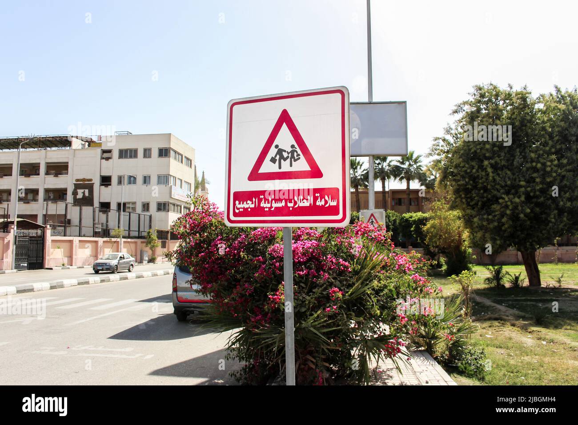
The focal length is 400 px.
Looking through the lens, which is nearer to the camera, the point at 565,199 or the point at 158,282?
the point at 565,199

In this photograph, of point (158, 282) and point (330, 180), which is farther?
point (158, 282)

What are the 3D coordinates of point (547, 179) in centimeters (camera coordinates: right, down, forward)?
(786, -101, 1219)

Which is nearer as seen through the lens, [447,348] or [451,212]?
[447,348]

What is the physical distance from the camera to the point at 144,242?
4588cm

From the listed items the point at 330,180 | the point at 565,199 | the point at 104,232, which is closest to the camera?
the point at 330,180

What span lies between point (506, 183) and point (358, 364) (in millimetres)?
10889

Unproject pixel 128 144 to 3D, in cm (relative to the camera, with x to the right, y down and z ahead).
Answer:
(-2139, -908, 5338)

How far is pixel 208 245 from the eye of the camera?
4652mm

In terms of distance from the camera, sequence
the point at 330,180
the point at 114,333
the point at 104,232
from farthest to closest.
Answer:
the point at 104,232
the point at 114,333
the point at 330,180

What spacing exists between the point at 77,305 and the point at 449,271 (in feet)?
63.6

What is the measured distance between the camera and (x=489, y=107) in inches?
525

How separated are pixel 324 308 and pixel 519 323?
6.63m

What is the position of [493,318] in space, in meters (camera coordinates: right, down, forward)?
(4.69, 2.44, 9.20)

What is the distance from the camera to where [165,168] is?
52.6m

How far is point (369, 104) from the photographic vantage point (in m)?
11.5

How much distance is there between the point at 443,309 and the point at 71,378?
16.7 feet

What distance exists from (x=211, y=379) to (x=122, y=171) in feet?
174

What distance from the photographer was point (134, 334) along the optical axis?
27.0 feet

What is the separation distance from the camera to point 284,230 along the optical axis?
2180mm

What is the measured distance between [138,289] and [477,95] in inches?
599

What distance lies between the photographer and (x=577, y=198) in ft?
40.8

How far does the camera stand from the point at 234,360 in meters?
6.08
